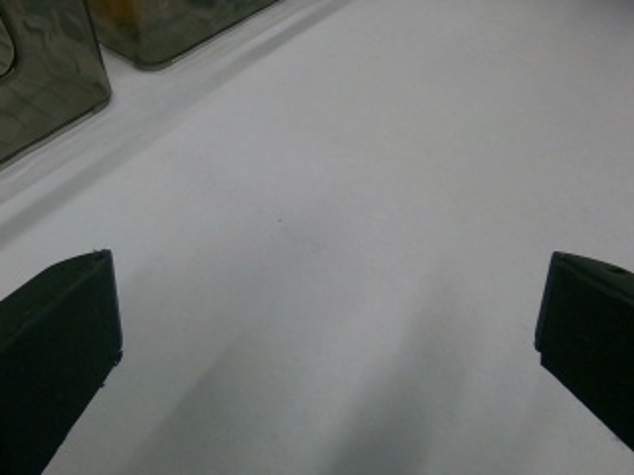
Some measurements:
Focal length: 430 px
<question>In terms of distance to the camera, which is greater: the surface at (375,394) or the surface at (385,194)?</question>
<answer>the surface at (385,194)</answer>
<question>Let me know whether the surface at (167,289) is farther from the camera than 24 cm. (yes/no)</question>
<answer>no</answer>
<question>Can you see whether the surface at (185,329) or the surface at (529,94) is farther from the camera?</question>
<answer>the surface at (529,94)</answer>
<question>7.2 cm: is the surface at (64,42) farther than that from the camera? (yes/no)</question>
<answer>yes</answer>
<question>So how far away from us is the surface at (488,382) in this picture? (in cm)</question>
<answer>approximately 13.1 cm</answer>
